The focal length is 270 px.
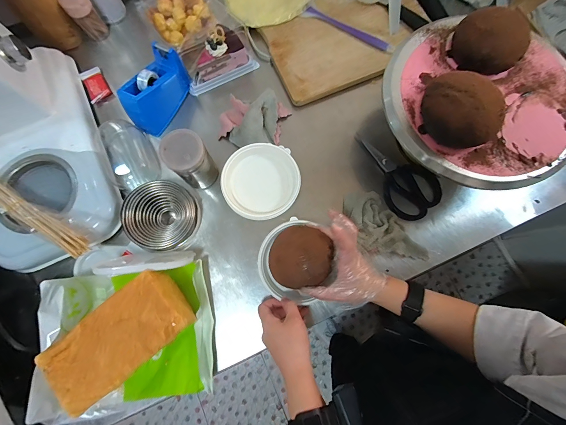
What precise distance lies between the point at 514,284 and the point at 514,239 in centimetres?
24.1

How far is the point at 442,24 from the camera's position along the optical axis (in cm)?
44.8

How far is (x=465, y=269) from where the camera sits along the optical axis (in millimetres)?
1225

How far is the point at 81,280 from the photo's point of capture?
1.507 feet

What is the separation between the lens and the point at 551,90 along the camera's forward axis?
41.1cm

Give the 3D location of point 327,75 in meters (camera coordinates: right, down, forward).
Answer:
(0.089, -0.278, 0.555)

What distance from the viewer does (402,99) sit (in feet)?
1.360

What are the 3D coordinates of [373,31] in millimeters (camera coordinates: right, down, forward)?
(190, -376, 572)

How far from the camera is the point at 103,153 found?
0.509m

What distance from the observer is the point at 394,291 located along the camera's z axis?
1.378 ft

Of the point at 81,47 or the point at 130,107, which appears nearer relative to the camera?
the point at 130,107

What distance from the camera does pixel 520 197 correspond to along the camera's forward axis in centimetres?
57.3

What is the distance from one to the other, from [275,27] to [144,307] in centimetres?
58.2

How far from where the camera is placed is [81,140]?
49.9 centimetres

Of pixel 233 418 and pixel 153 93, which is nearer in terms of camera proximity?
pixel 153 93

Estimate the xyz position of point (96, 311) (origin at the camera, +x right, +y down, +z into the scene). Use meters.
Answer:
(-0.263, 0.140, 0.387)

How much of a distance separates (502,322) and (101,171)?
651mm

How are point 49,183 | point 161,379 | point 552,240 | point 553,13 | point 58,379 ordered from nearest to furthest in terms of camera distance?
1. point 58,379
2. point 161,379
3. point 49,183
4. point 553,13
5. point 552,240

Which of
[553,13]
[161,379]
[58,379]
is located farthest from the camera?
[553,13]

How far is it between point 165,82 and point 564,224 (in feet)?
4.181

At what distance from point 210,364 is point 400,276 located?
0.352 metres

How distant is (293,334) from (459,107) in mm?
373

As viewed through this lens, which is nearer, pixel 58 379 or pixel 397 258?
pixel 58 379
